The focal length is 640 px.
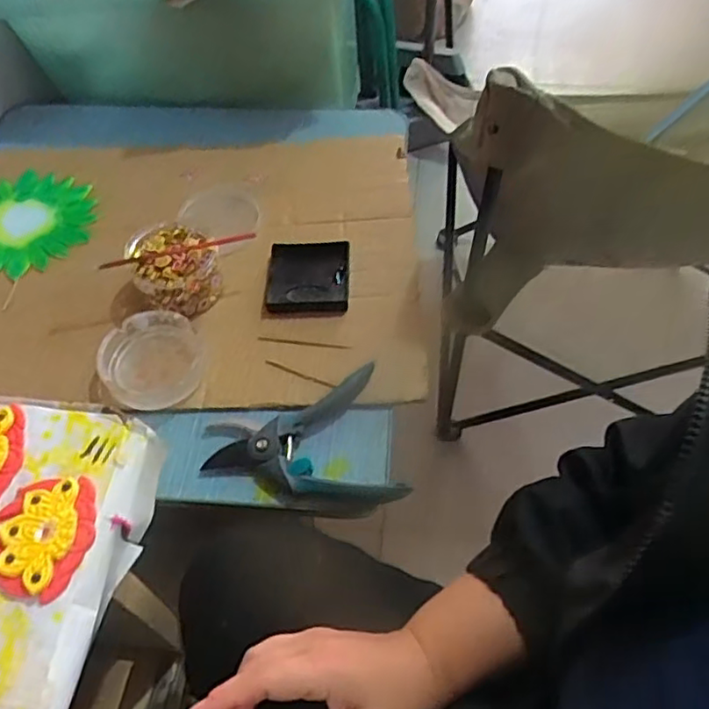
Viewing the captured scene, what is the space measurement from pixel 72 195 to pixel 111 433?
475mm

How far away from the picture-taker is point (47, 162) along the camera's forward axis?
2.865ft

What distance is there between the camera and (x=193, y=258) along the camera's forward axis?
702mm

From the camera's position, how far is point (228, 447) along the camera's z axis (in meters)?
0.616

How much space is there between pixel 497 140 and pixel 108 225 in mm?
502

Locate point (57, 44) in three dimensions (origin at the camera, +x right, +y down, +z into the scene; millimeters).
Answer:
(-409, -427, 880)

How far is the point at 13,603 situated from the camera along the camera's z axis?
1.306ft

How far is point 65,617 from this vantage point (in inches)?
15.57

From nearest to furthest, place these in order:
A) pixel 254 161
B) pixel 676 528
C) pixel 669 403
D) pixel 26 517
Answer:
pixel 676 528 → pixel 26 517 → pixel 254 161 → pixel 669 403

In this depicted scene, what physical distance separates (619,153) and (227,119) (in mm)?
591

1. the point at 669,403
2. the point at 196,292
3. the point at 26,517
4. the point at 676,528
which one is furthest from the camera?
the point at 669,403

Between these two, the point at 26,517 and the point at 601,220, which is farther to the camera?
the point at 601,220

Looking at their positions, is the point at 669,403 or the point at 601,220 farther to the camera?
the point at 669,403

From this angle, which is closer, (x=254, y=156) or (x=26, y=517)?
(x=26, y=517)

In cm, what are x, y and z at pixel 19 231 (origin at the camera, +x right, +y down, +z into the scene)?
(-41.4, -15.3, 79.1)

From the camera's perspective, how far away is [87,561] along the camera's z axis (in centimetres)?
41.1

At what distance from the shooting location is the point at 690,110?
3.468 ft

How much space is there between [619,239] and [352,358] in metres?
0.364

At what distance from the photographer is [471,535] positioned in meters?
0.980

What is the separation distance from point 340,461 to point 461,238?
867 mm

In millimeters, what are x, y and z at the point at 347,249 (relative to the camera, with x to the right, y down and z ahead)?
(-8, -124, 753)

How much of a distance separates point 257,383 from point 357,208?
27.0 centimetres

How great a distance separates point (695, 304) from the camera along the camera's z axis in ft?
3.907
